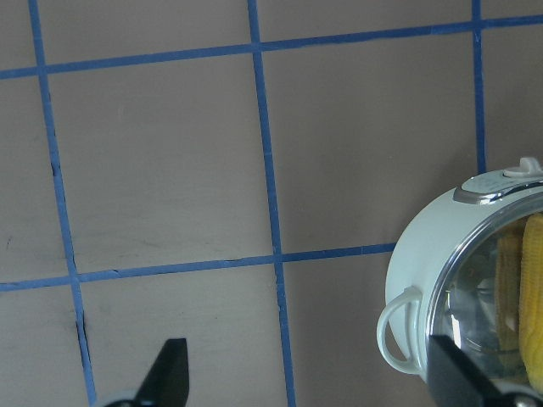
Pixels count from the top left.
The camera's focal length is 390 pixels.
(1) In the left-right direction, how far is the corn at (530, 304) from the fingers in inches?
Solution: 9.4 in to the right.
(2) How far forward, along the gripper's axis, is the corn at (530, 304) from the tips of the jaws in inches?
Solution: 8.5 in.
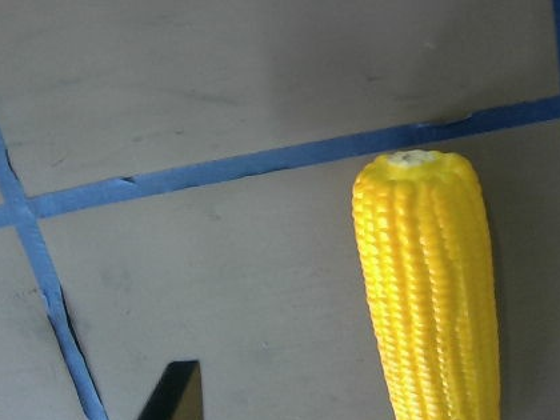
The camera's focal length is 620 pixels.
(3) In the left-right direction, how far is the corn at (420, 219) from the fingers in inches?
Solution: 0.7 in to the right.
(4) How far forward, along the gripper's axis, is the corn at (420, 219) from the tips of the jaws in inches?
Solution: 2.4 in.
